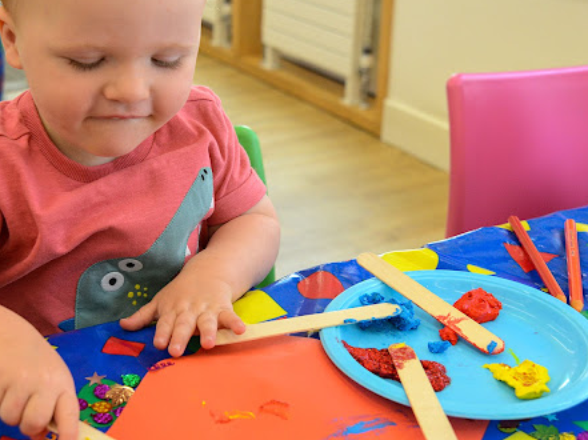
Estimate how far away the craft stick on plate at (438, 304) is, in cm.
69.6
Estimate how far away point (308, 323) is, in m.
0.669
